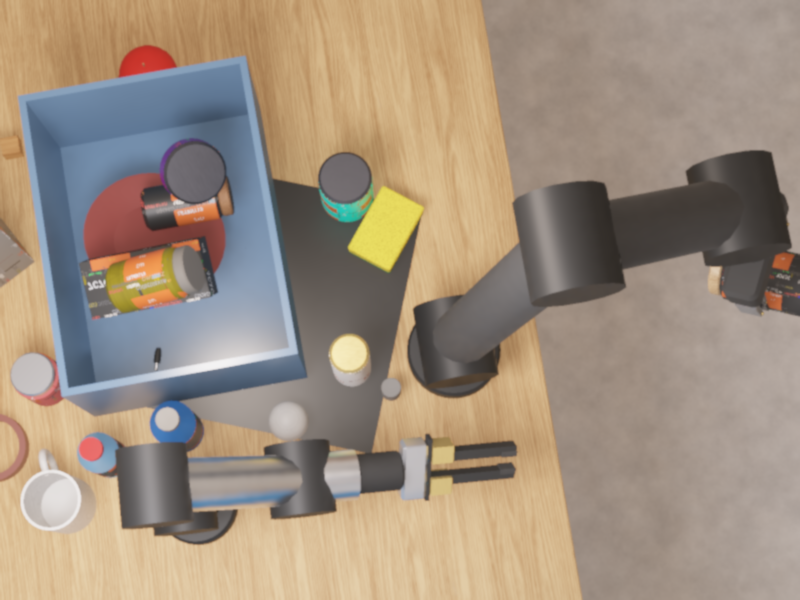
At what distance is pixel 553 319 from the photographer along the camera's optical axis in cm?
301.8

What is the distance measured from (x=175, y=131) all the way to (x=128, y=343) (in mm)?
313

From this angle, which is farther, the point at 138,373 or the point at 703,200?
the point at 138,373

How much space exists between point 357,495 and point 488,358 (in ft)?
0.870

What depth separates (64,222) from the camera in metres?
2.220

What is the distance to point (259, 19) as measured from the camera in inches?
92.19

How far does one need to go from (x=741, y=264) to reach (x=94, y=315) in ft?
2.763

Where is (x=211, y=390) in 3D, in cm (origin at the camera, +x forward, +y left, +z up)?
(219.3, 25.7, -12.3)

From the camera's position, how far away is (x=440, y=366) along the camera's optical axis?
2.106m

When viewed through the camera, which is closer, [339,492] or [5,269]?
[339,492]

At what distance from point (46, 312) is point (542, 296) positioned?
0.912m

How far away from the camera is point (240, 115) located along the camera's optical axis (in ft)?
7.573

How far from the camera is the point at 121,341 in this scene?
2.249 meters

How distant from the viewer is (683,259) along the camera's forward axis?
3.040 m

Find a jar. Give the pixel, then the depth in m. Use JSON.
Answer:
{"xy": [37, 378], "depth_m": 2.140}

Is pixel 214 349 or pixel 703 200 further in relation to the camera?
pixel 214 349

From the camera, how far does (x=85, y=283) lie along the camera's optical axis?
2127 millimetres

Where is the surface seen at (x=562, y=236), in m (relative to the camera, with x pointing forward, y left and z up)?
(1.602, -0.162, 0.063)
